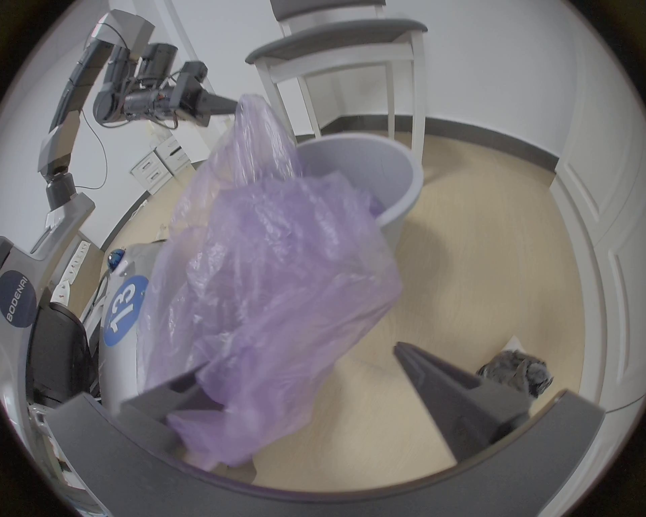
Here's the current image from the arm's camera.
Comparing the surface at (417, 175) and the surface at (347, 142), the smaller distance from the camera belongs to the surface at (417, 175).
The camera's distance to the surface at (452, 217) comes out to 15.4 in.
From the look of it, the surface at (454, 289) is 11.7 in from the camera.
The z-distance from the camera to the surface at (481, 297) is 10.6 in.
From the viewpoint of this photo, the surface at (200, 156) is 42.0 in away.
The surface at (197, 117) sits 7.7 in from the camera.
The actual distance between the surface at (454, 289) and the surface at (481, 297) is close to 2.5 in.
